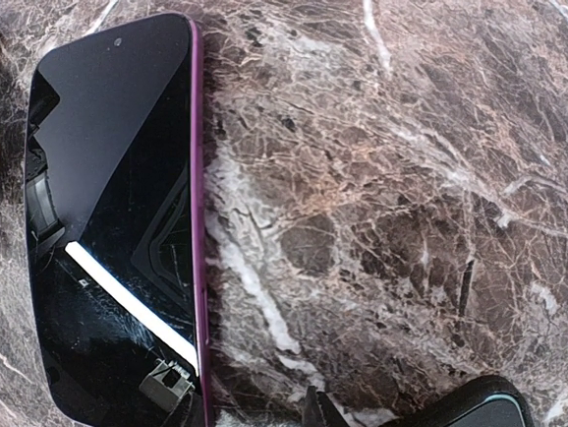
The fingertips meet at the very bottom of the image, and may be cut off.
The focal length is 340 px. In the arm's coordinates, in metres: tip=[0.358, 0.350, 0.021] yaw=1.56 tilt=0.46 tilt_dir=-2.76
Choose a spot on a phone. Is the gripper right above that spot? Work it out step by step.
Phone: at (115, 166)
Spot straight below the gripper: (258, 399)
Gap right in the image ≈ -0.041 m
Gap up in the image ≈ 0.074 m
Image right, in the arm's axes = (cos(yaw), sin(yaw)) = (cos(1.56), sin(1.56)) = (0.011, 1.000)
Image up, in the arm's axes = (-sin(yaw), cos(yaw)) = (-1.000, 0.011)
Move = gap right * image right + gap up * image up = -0.041 * (0.011, 1.000) + 0.074 * (-1.000, 0.011) = (-0.074, -0.040) m
Goal = tip + move = (0.358, 0.350) + (-0.074, -0.040) = (0.284, 0.310) m
Distance to move = sqrt((-0.074)^2 + (-0.040)^2) = 0.084 m
Lined up (within 0.02 m)? 0.084 >= 0.02, so no
